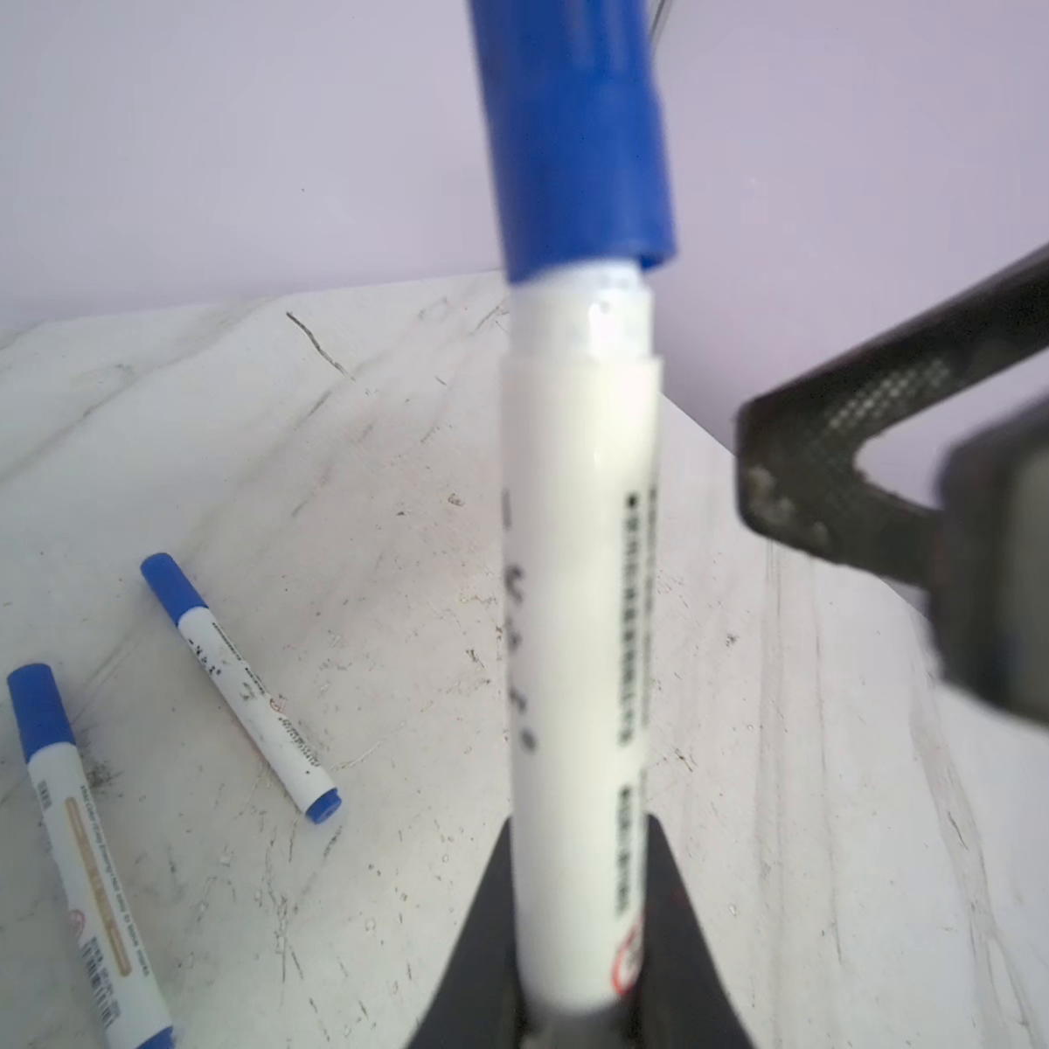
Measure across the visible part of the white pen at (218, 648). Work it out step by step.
Physical span ~ 13.8 cm
Edge pixels: (154, 555), (331, 813)
Apparent span = sqrt((331 - 154)**2 + (813 - 555)**2) = 313 px
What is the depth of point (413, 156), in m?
0.467
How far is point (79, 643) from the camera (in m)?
0.246
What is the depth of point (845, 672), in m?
0.417
